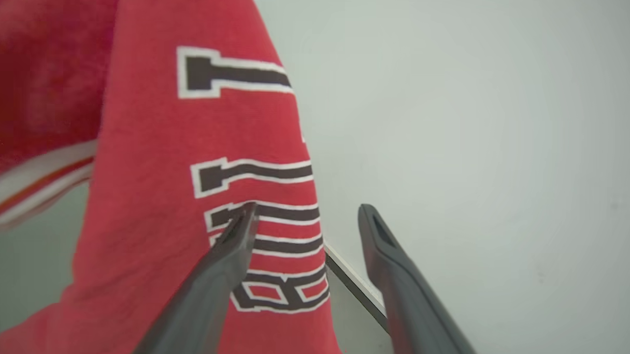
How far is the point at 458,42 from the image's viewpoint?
391 millimetres

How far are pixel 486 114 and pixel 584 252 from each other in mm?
292

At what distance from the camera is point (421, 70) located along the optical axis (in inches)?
16.91

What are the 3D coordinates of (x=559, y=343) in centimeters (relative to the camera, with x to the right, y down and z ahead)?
(46.1, 31.2, 43.2)

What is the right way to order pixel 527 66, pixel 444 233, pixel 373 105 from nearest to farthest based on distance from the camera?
pixel 527 66, pixel 373 105, pixel 444 233

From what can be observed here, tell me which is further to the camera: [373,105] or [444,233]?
[444,233]

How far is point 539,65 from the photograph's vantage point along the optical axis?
0.37 metres

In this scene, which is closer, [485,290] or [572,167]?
[572,167]

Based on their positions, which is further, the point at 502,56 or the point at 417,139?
the point at 417,139

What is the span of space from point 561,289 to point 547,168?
22.0 cm

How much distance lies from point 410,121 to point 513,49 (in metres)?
0.17

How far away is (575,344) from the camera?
0.41 metres

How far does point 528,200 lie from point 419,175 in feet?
0.66

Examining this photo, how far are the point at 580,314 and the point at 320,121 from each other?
1.994 feet

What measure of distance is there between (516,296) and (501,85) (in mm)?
406

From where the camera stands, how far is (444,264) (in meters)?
0.58

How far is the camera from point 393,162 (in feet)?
1.61

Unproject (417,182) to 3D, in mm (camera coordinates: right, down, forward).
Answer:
(193, 11, 481)

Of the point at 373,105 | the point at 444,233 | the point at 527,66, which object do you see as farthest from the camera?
the point at 444,233

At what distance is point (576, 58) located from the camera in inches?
14.94

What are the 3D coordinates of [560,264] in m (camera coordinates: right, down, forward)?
(0.438, 0.154, 0.427)

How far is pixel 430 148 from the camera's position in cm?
45.7

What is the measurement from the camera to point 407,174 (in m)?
0.48
